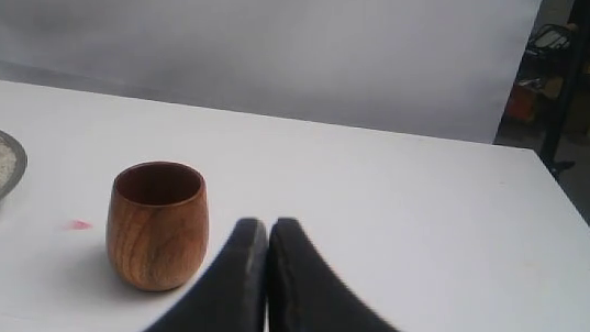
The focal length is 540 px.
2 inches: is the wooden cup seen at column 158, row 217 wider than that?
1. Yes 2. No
1. Yes
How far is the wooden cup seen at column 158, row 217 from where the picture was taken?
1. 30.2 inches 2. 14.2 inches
2. 14.2 inches
